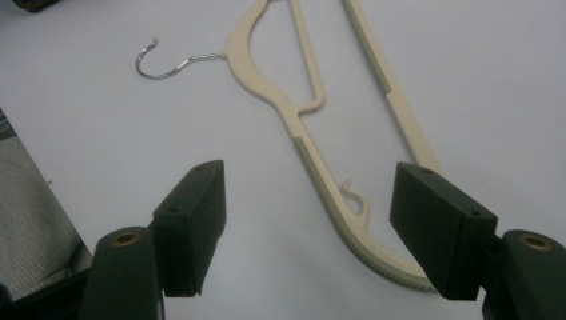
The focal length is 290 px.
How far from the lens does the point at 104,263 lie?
0.06m

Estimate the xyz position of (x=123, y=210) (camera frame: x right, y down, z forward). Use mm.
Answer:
(-105, 33, 191)

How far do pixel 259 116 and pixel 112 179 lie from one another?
11.3 centimetres

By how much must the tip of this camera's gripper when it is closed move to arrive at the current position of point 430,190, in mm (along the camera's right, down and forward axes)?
(33, 2, -31)

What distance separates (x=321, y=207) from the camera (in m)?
0.18

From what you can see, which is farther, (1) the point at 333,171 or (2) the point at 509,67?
(2) the point at 509,67

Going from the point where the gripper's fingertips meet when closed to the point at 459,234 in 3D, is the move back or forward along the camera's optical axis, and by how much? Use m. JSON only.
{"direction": "back", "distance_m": 0.043}

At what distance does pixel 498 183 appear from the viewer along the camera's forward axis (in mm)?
177

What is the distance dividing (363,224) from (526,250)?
0.360 feet

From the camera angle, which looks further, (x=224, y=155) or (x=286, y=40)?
(x=286, y=40)

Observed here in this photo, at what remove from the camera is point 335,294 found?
15.6cm

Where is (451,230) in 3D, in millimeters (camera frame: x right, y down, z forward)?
(42, 18, 72)

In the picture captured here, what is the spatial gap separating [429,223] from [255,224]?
0.377 feet

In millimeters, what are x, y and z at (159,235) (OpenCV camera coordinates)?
(-29, 18, 68)

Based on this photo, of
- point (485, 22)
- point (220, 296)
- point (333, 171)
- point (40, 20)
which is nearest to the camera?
point (220, 296)

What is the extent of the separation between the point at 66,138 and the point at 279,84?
0.17 meters

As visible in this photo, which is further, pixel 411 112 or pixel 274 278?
pixel 411 112

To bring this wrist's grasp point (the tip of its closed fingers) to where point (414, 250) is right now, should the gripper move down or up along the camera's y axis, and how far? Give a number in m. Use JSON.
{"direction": "down", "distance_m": 0.021}

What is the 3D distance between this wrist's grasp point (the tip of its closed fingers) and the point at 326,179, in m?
0.07

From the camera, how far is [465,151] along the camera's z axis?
0.623 feet

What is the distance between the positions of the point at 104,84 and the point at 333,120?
0.20 metres

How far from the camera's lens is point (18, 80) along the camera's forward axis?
10.22 inches

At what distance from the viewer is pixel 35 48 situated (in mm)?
280

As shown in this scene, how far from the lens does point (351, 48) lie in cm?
24.5

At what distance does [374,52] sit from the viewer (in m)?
0.24

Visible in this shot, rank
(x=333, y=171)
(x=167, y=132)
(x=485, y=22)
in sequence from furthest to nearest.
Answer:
(x=485, y=22) > (x=167, y=132) > (x=333, y=171)

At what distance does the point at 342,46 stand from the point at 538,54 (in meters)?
0.15
